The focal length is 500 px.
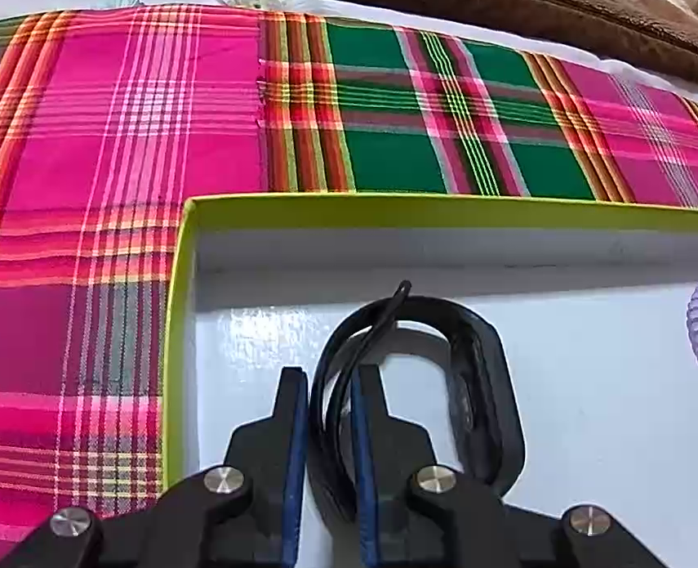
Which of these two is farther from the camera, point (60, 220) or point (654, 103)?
point (654, 103)

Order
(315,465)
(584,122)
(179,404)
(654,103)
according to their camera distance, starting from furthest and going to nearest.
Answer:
1. (654,103)
2. (584,122)
3. (315,465)
4. (179,404)

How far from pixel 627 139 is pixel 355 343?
8.04 inches

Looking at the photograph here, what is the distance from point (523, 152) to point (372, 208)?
4.28 inches

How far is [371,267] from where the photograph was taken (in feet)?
0.504

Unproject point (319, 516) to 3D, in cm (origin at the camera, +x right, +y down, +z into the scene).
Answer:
(-0.7, 5.9, 11.9)

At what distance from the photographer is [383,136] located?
0.637 feet

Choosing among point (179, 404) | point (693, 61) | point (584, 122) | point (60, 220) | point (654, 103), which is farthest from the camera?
point (693, 61)

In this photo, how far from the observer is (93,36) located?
0.620ft

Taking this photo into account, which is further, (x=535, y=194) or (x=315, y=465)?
(x=535, y=194)

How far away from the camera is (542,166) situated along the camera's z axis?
20.8 cm

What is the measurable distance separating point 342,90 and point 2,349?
164mm

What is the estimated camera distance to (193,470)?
112mm

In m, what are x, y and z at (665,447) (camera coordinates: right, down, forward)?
(0.114, 0.060, 0.148)

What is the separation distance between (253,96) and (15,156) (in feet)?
0.320

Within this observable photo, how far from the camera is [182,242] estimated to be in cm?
11.6

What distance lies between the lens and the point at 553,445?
14.1 centimetres

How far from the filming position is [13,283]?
130 millimetres

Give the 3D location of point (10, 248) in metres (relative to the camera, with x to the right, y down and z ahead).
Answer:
(-0.109, -0.010, 0.135)

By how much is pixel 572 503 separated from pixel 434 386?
0.059 meters

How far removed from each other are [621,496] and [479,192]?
4.92 inches

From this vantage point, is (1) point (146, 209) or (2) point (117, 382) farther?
(1) point (146, 209)

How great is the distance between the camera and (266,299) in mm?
146
